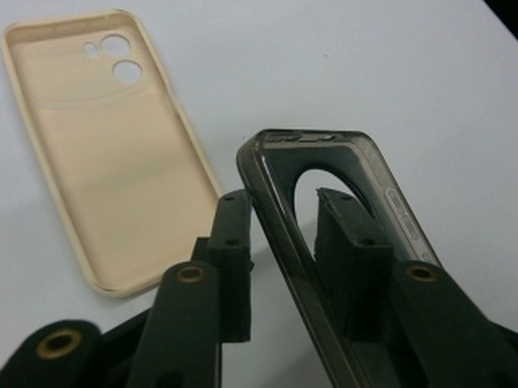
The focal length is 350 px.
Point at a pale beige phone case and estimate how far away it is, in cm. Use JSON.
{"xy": [135, 189], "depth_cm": 19.3}
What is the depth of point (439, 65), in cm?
30.8
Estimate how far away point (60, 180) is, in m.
0.184
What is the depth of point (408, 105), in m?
0.279
